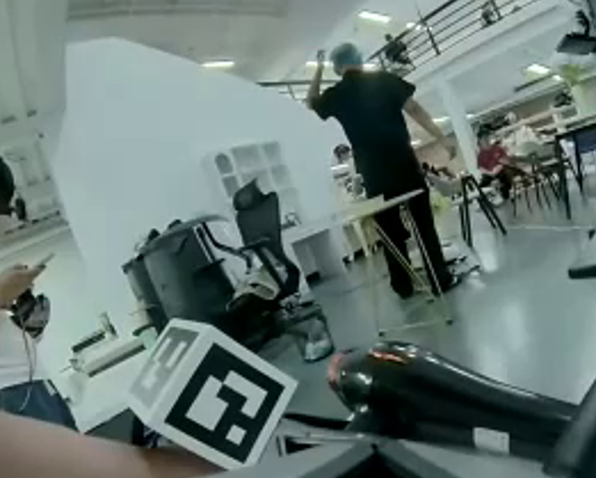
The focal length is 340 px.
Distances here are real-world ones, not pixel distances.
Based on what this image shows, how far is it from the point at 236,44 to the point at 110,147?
19.980ft

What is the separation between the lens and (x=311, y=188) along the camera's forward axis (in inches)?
176.16

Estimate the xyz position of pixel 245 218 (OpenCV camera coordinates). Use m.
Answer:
(-0.380, -0.150, 2.523)

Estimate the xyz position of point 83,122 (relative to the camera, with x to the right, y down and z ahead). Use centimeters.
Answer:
(-204.4, -109.0, 306.6)

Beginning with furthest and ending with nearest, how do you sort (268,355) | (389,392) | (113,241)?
1. (113,241)
2. (268,355)
3. (389,392)

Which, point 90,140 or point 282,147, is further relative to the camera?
point 282,147

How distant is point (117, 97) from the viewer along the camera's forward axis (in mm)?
3414

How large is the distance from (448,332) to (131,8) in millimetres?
7528

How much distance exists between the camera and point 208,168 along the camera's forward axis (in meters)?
3.76

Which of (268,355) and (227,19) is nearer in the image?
(268,355)

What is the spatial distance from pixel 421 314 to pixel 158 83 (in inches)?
148.05

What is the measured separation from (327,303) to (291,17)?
23.912 feet

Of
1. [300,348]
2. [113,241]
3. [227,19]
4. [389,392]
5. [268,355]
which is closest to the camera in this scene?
[389,392]

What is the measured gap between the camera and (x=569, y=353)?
860 millimetres

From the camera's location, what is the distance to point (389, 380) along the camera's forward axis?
0.26 metres

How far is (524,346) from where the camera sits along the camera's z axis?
3.421 feet

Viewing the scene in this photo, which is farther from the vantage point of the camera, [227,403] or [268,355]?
[268,355]

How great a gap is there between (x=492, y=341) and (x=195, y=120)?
3.80m

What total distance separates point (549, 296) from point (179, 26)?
26.663ft

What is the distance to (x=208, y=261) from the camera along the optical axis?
256.2 cm

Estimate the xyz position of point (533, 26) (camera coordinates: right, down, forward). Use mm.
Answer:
(3546, -3565, 4197)

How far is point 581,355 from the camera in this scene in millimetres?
819

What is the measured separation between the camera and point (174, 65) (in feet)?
13.26
